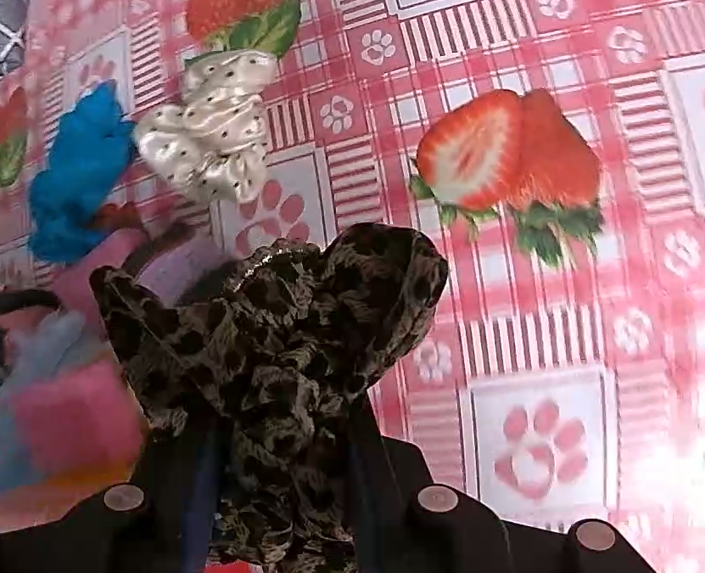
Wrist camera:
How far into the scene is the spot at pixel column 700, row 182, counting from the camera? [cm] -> 19.4 centimetres
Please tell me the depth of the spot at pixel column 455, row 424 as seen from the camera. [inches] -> 9.4 inches
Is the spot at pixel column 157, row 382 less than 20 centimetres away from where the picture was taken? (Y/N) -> Y
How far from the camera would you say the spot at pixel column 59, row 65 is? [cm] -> 33.0 centimetres
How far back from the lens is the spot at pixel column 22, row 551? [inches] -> 2.5 inches
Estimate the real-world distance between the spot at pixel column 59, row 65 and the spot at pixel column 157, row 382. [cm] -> 34.8 centimetres
